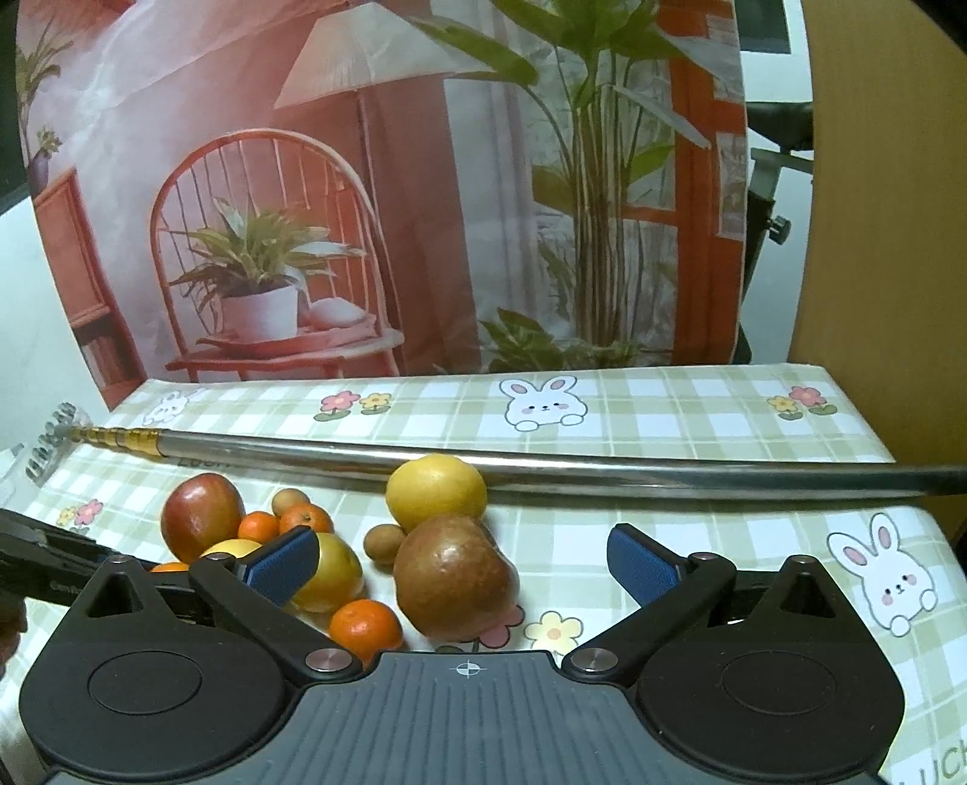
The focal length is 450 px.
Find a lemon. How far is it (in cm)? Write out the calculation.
Position in the image: (431, 486)
Opposite edges: (386, 500), (482, 480)
Apparent span = √((482 - 386)² + (500 - 480)²) = 98 px
True span ≈ 5.9 cm
Distance from the camera = focal length × true span / apparent span = 450 × 5.9 / 98 = 27.1 cm
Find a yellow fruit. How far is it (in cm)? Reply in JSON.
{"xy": [337, 581], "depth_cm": 22.7}
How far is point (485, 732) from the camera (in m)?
0.044
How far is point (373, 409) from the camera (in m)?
0.421
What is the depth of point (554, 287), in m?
0.575
